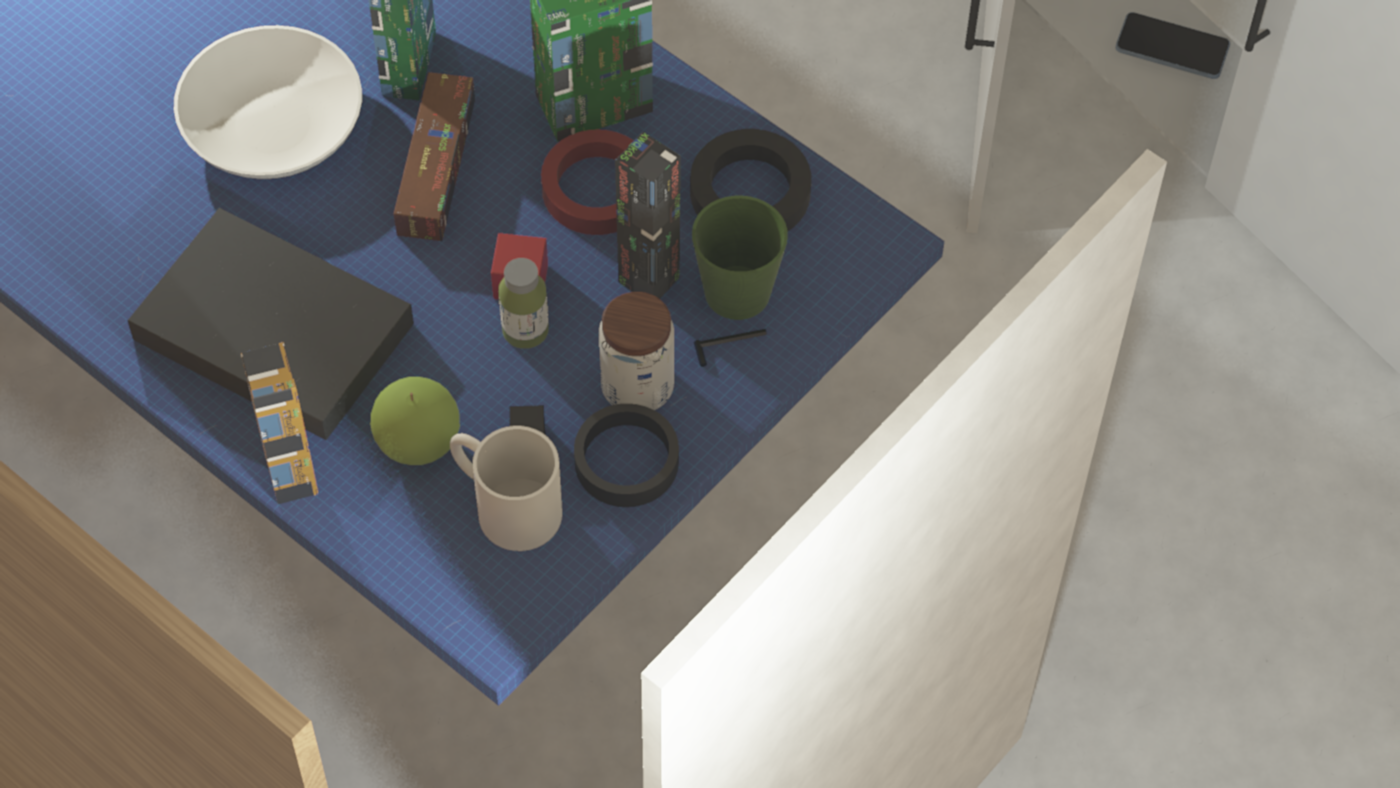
- depth reading for the mug at (514,485) (cm): 253
- the jar at (637,350) depth (cm): 248
- depth reading for the hex key at (723,340) (cm): 261
- nearest to cam (the spot at pixel (685,537)|the spot at pixel (729,305)): spot at pixel (729,305)
